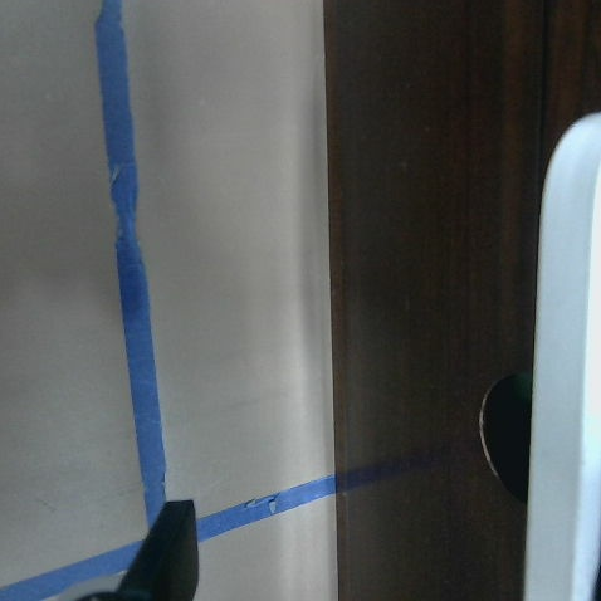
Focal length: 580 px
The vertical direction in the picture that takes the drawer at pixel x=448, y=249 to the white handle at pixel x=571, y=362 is down.
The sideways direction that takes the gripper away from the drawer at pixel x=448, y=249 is left.
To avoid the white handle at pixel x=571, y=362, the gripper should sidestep left.
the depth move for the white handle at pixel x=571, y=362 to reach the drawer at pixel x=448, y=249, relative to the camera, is farther
